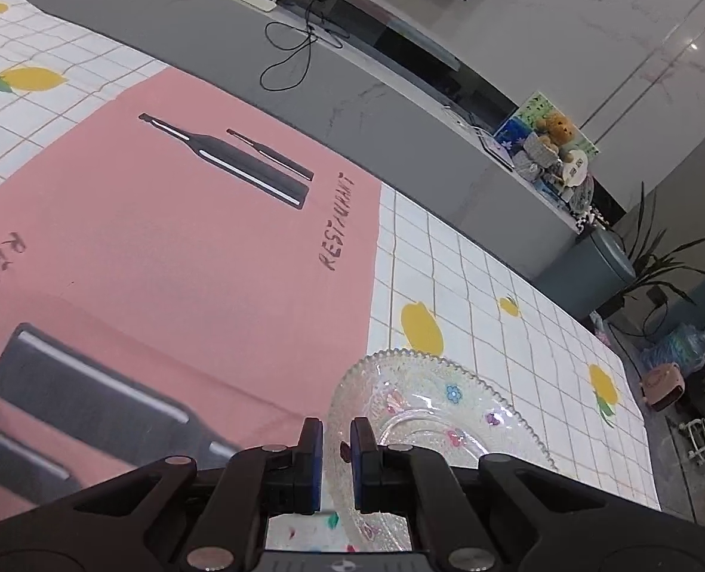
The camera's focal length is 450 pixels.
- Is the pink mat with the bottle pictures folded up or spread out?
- Spread out flat
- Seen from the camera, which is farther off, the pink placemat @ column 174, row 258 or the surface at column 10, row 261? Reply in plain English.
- The pink placemat @ column 174, row 258 lies farther out.
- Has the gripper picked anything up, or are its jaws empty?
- The gripper doesn't appear to be holding anything, though its jaws are over the clear decorated dish.
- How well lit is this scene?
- Fairly evenly lit, slightly soft
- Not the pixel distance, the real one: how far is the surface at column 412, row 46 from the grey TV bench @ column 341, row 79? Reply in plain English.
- Looks like 38 centimetres.
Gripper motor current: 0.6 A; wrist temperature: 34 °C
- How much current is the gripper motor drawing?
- The gripper motor is drawing 0.6 A.
